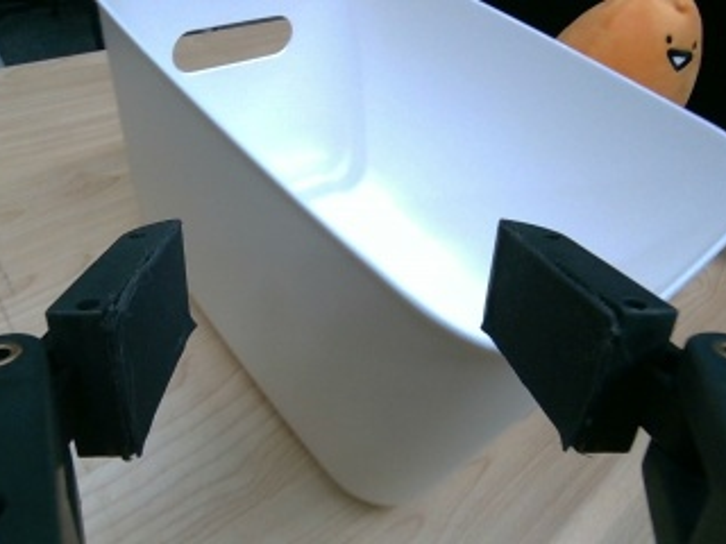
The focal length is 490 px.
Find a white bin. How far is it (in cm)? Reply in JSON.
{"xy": [339, 155], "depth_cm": 36.8}
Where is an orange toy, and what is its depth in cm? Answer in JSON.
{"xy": [640, 35], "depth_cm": 35.5}
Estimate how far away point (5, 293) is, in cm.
27.4
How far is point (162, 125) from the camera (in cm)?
20.8
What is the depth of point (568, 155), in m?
0.26
